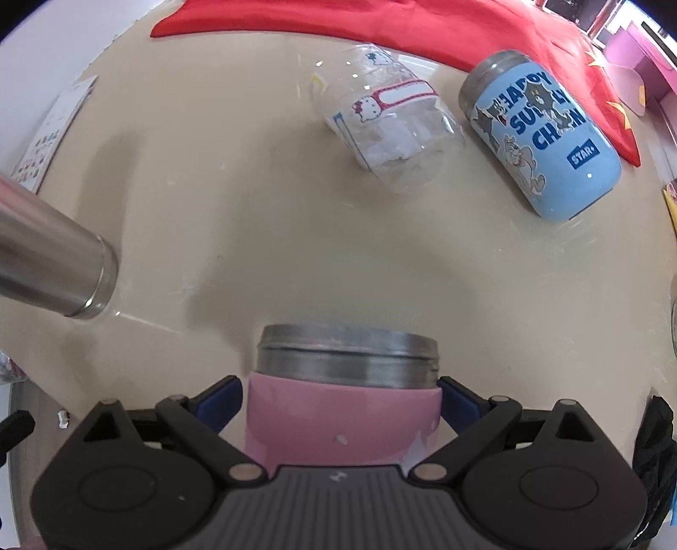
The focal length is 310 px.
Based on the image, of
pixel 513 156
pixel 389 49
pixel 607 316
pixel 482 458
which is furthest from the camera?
pixel 389 49

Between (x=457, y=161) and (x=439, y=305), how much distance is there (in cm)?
11.2

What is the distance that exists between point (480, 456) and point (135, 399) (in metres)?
0.199

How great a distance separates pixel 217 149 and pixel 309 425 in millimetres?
207

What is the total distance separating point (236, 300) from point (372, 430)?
0.404ft

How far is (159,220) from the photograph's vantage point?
0.191 metres

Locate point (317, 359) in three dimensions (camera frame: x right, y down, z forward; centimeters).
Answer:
(-0.7, 1.7, 9.4)

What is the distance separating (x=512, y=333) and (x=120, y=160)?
1.099 ft

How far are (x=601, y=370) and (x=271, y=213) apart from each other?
0.273 meters

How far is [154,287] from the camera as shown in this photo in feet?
0.596

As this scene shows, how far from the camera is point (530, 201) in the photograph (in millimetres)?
184

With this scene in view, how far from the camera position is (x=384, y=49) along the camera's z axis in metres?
0.236

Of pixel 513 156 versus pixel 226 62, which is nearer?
pixel 513 156

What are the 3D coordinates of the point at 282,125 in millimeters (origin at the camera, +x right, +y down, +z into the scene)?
(-44, -135, 208)

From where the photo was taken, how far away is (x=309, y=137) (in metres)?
0.206

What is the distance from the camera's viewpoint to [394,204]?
196 millimetres

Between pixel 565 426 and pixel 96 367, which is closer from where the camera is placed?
pixel 565 426

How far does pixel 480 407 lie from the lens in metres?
0.098

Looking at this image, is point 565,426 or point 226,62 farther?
point 226,62

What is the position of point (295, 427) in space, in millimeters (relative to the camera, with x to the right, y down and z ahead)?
(-14, 38, 93)

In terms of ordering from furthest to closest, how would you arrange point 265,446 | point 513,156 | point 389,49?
point 389,49 > point 513,156 > point 265,446

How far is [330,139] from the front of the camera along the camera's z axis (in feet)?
0.673

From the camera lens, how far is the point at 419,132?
147mm
